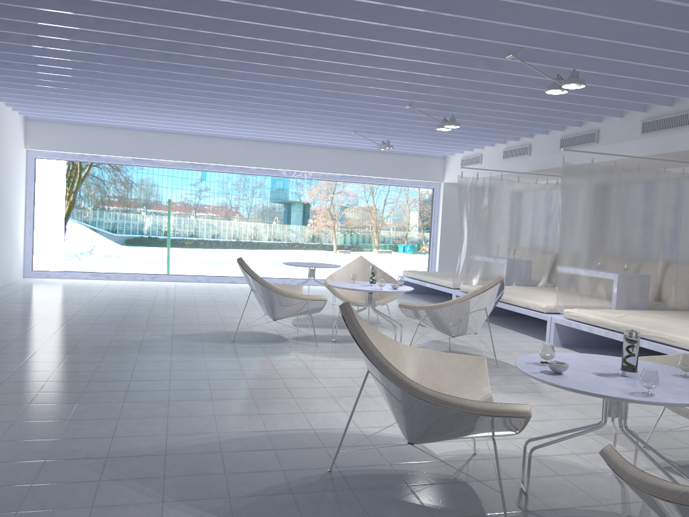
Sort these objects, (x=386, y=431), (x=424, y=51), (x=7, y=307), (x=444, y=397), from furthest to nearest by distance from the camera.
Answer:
1. (x=7, y=307)
2. (x=424, y=51)
3. (x=386, y=431)
4. (x=444, y=397)

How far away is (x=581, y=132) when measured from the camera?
7.27m

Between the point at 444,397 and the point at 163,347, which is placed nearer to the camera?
the point at 444,397

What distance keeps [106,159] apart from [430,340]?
6.40 meters

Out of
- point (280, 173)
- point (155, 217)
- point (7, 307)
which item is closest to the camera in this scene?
point (7, 307)

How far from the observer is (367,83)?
5.80 metres

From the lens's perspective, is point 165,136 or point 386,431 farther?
point 165,136

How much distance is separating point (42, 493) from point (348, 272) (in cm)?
483

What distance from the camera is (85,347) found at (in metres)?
4.82

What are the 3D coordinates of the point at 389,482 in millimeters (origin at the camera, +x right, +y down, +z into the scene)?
(192, 962, 2567)

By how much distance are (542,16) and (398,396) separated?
2892mm

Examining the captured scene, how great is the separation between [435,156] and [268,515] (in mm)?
9352

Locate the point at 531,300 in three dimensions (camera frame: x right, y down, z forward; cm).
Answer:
(203, 46, 647)

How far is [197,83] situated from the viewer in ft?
19.9

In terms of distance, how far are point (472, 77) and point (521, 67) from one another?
1.45 ft

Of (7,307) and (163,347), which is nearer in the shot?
(163,347)

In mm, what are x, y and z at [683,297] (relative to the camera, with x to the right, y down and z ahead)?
(3668, 418, 6448)

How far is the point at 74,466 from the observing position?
8.35 ft

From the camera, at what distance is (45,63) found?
567 cm

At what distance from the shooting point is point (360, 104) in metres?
6.88

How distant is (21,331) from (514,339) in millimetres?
4759

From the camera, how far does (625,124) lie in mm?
6550

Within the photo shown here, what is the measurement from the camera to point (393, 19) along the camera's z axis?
4.02m
